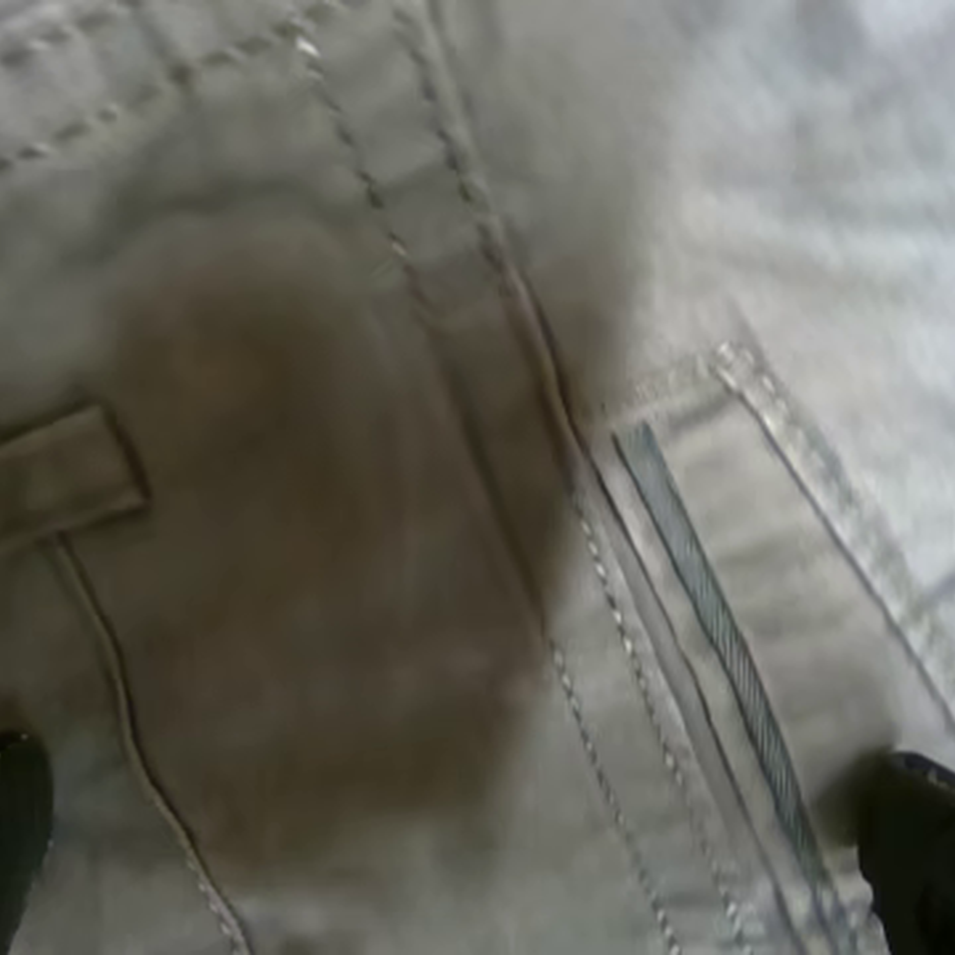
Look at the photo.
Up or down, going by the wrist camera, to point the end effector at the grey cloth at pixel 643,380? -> up
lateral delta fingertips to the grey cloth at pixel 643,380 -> 0.8 inches right
